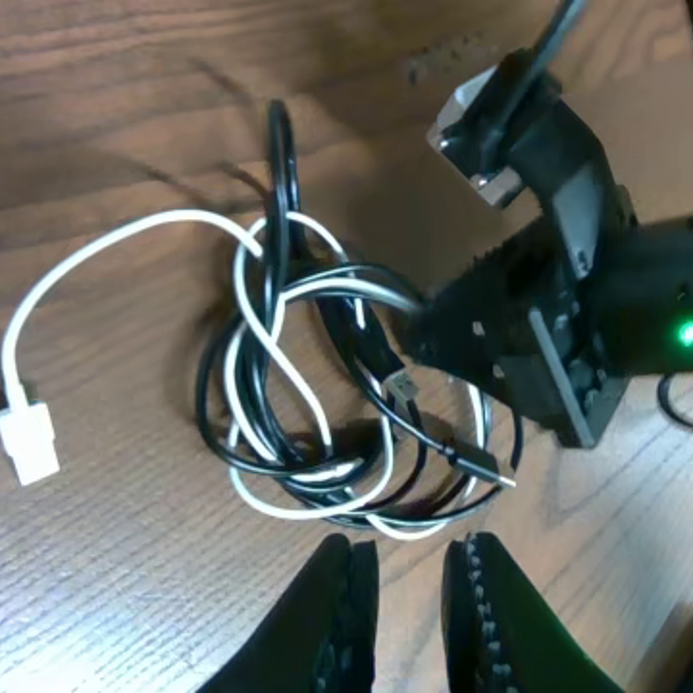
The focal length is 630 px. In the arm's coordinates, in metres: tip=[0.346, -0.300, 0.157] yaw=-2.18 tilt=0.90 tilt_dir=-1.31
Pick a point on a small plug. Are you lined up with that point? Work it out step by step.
Small plug: at (25, 424)
Going straight down, the gripper lands at: (115, 506)
Gap right in the picture ≈ -0.031 m
Gap up in the picture ≈ 0.028 m
Picture right, in the arm's axes = (cos(yaw), sin(yaw)) = (cos(-2.18), sin(-2.18)) = (-0.572, -0.820)
Picture up, in the arm's axes = (-sin(yaw), cos(yaw)) = (0.820, -0.572)
Move = gap right × picture right + gap up × picture up = -0.031 × (-0.572, -0.820) + 0.028 × (0.820, -0.572) = (0.041, 0.009) m
Goal = tip + move = (0.346, -0.300) + (0.041, 0.009) = (0.387, -0.291) m
Length of the move = √(0.041² + 0.009²) = 0.042 m
Lined up (within 0.02 m)? 0.042 ≥ 0.02, so no
